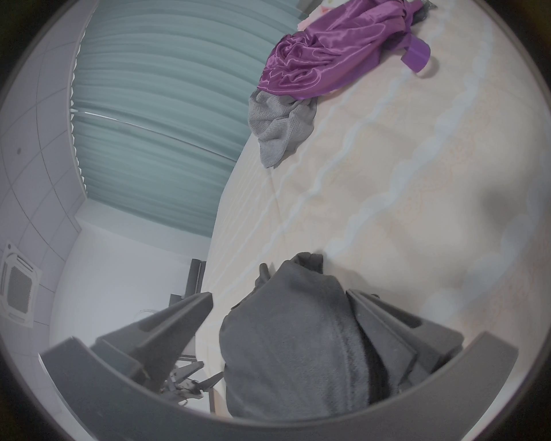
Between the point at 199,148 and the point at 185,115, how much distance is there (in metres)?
0.367

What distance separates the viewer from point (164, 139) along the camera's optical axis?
1.241 m

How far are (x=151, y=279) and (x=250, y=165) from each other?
2453mm

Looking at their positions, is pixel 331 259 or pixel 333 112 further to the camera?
pixel 333 112

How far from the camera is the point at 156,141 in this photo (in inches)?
48.51

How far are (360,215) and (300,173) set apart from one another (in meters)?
0.122

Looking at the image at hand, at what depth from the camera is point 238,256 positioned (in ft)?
1.180

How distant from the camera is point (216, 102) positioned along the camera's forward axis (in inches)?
42.72

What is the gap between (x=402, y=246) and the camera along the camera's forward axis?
73 mm

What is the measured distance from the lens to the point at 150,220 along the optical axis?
6.967ft

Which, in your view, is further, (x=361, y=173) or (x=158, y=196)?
(x=158, y=196)

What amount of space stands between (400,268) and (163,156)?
203.8 centimetres

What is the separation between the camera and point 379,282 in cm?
7.9

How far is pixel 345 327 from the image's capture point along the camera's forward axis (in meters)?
0.068

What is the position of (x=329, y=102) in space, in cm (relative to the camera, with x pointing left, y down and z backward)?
(-8.5, -18.6, -18.8)

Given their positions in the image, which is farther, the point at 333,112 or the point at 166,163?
the point at 166,163

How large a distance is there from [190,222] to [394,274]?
8.564ft

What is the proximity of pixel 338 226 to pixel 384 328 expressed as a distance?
0.286 feet

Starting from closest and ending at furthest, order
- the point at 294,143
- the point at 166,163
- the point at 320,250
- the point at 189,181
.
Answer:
the point at 320,250
the point at 294,143
the point at 166,163
the point at 189,181

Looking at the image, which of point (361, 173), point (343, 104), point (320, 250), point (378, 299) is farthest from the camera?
point (343, 104)

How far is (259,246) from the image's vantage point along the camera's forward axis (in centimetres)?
26.1

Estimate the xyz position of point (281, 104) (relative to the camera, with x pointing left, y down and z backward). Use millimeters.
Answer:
(-12, -193, -210)

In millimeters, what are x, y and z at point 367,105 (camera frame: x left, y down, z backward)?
(-100, -125, -119)
